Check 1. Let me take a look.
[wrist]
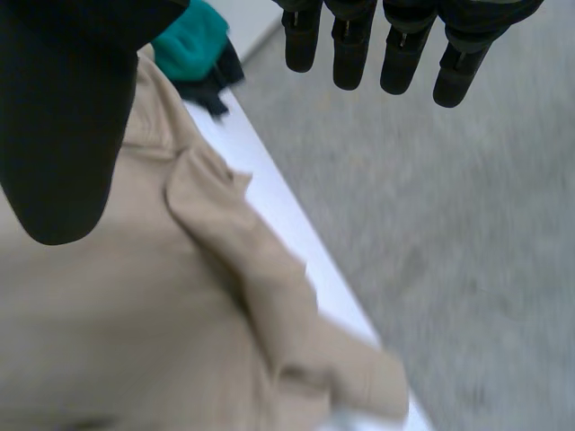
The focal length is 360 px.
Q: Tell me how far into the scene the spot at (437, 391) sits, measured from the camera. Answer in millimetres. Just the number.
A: 471
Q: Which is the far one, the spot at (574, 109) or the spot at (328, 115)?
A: spot at (328, 115)
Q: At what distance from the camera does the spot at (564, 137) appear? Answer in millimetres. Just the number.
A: 457
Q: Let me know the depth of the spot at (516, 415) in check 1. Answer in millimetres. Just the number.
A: 422
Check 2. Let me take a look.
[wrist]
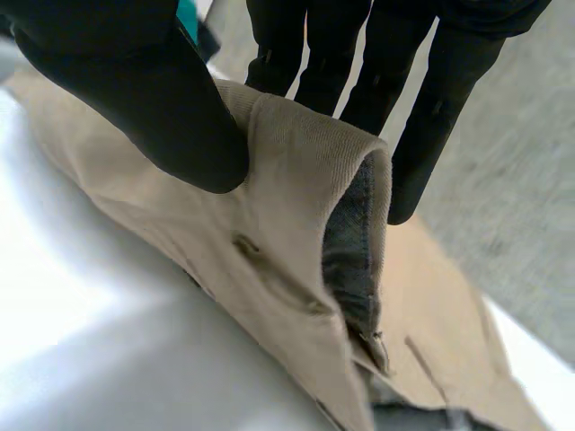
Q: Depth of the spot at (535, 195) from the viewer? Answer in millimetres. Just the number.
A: 538
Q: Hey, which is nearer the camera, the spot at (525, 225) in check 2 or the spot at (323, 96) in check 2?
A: spot at (323, 96) in check 2
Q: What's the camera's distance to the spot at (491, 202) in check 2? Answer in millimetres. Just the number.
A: 570
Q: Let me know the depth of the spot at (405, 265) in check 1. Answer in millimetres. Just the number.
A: 533
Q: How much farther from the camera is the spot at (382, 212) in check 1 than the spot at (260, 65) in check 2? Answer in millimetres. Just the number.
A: 440
